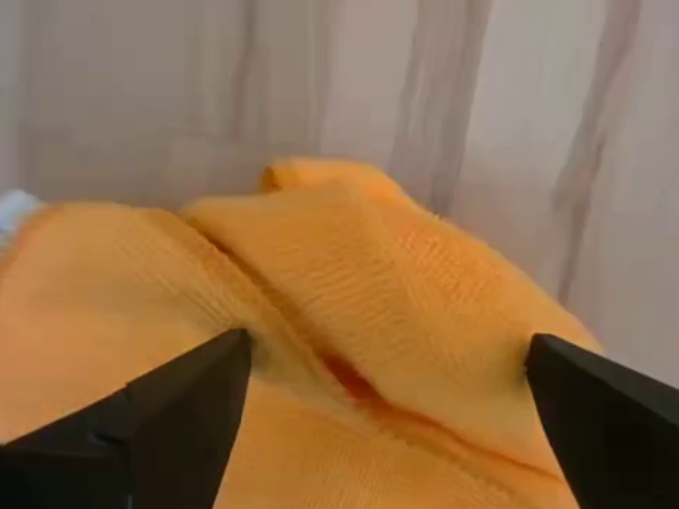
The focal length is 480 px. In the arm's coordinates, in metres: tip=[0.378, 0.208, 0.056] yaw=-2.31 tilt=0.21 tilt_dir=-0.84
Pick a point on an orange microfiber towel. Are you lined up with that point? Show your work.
Orange microfiber towel: at (391, 440)
Going straight down, the gripper lands at: (395, 349)
Error right in the picture ~ 0.000 m
Error up in the picture ~ -0.022 m
Picture right, in the arm's axes = (cos(yaw), sin(yaw)) = (cos(-2.31), sin(-2.31)) = (-0.674, -0.739)
Picture up, in the arm's axes = (-sin(yaw), cos(yaw)) = (0.739, -0.674)
Move = error right * picture right + error up * picture up = 0.000 * (-0.674, -0.739) + (-0.022) * (0.739, -0.674) = (-0.016, 0.015) m
Goal = tip + move = (0.378, 0.208) + (-0.016, 0.015) = (0.362, 0.223) m
Length of the move = sqrt((-0.016)**2 + 0.015**2) = 0.022 m
Lined up (within 0.02 m)? 0.022 >= 0.02, so no
